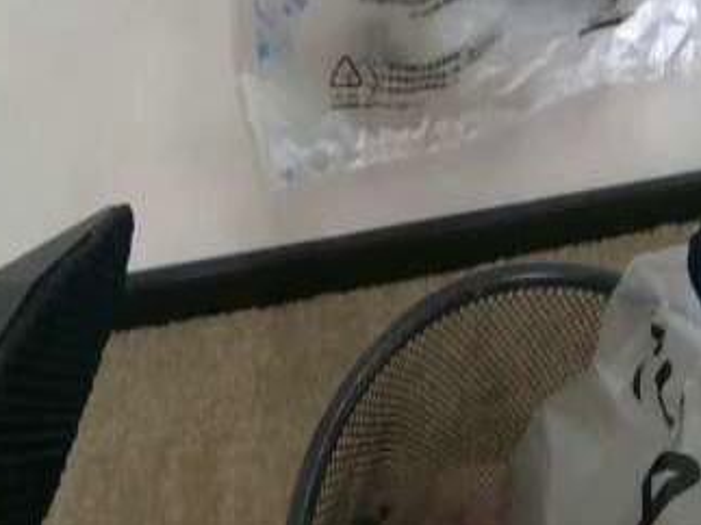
Operator: Give the 3D distance separating the surface at (341, 77) and the surface at (289, 413). No need to be exact.
Robot: 247 millimeters
Operator: Next: the surface at (289, 413) or the surface at (309, 118), which is closer to the camera?
Robot: the surface at (309, 118)
Operator: camera to the surface at (589, 159) distance pls
No need to be exact.
Robot: 596 millimeters
Operator: The surface at (341, 77) vs the surface at (185, 506), which is nearer the lens?
Robot: the surface at (341, 77)
Operator: What's farther from the viewpoint: the surface at (374, 254) or the surface at (645, 1)?
Robot: the surface at (374, 254)
Operator: How far does the surface at (309, 118) sit from the surface at (589, 159)? No need to be exact.
Robot: 293 millimeters
